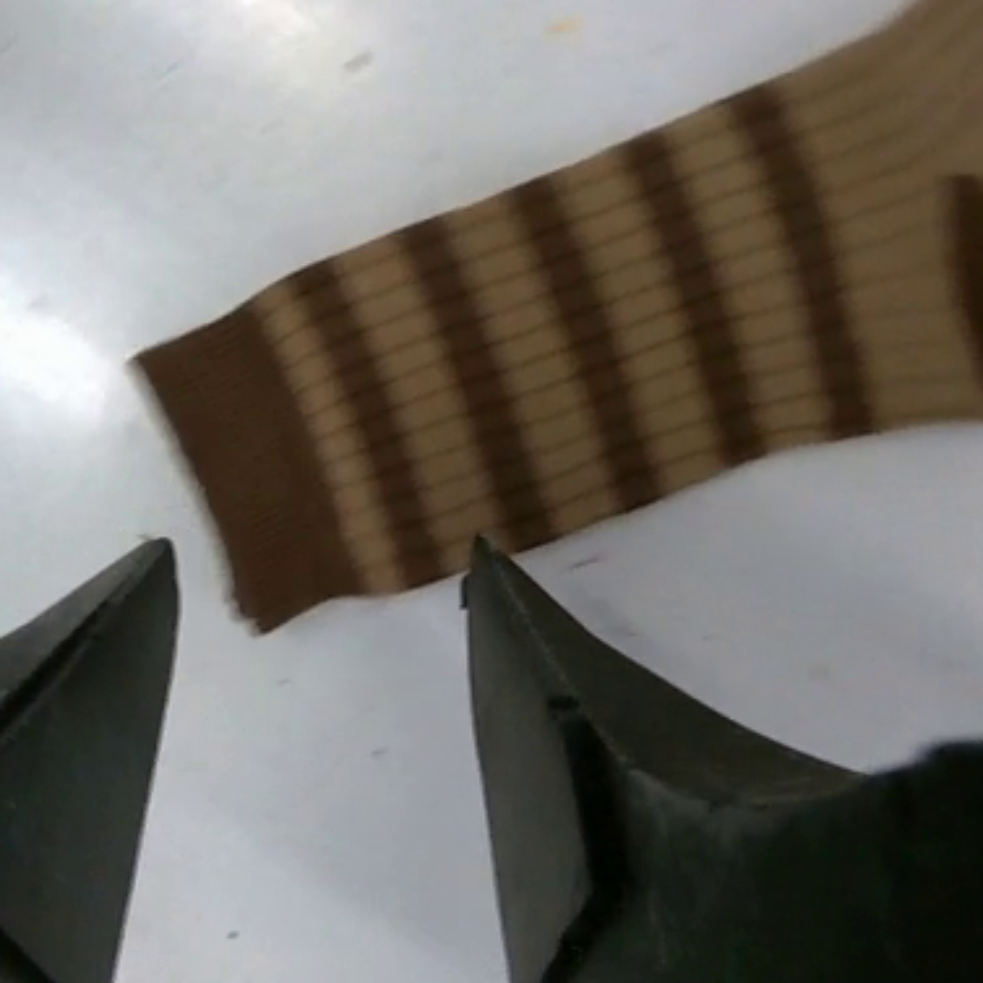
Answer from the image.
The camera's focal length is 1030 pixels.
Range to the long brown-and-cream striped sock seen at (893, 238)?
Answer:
22.0 centimetres
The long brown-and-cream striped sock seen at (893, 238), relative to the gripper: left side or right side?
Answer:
right
